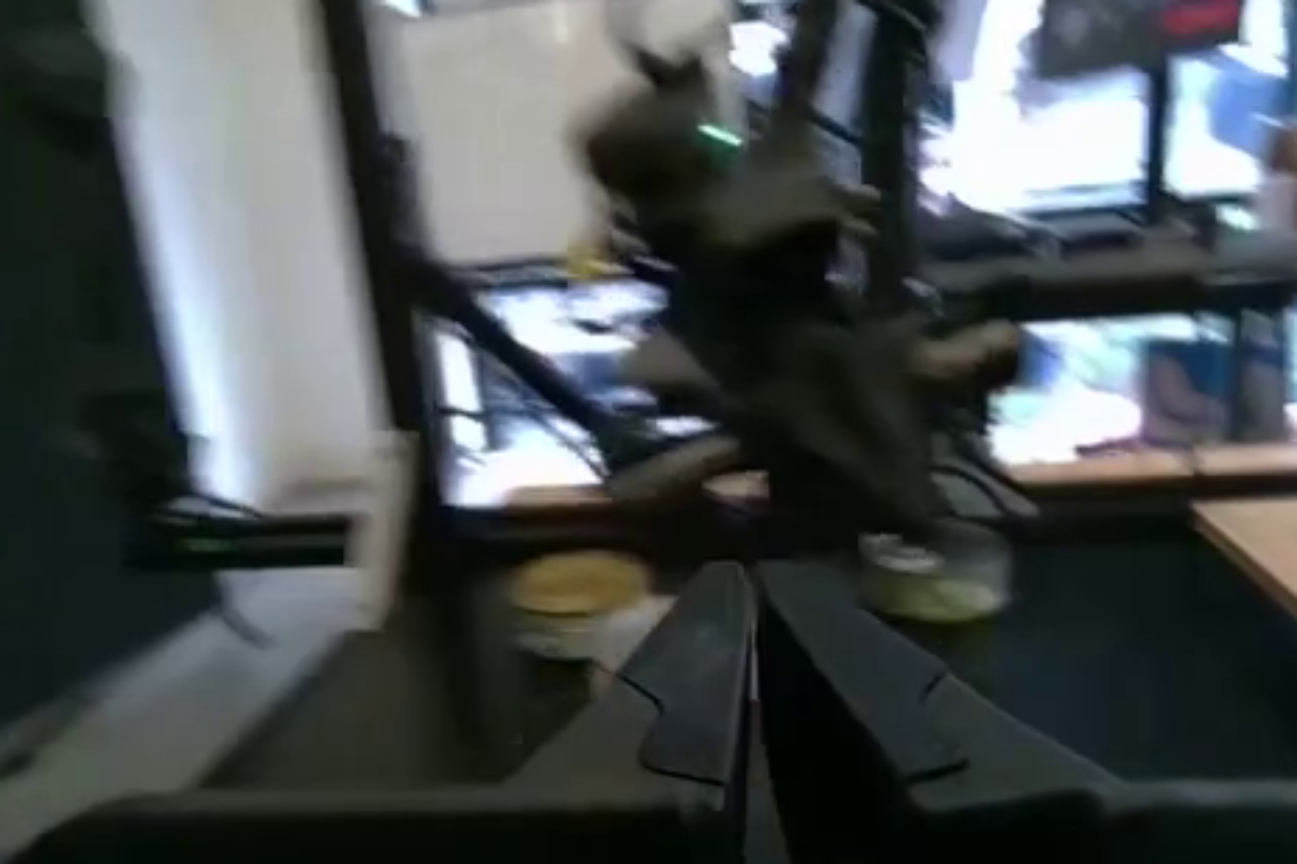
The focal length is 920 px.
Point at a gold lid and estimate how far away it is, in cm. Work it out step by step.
Position in the image: (585, 582)
Edge pixels: (512, 582), (647, 582)
Span in the image = 647 - 512 = 135 px
Real span ≈ 8.5 cm
Distance from the camera = focal length · real span / span in the image = 920 · 8.5 / 135 = 57.9 cm
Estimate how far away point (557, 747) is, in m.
0.065
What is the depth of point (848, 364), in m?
0.312
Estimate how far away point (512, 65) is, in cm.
255.2
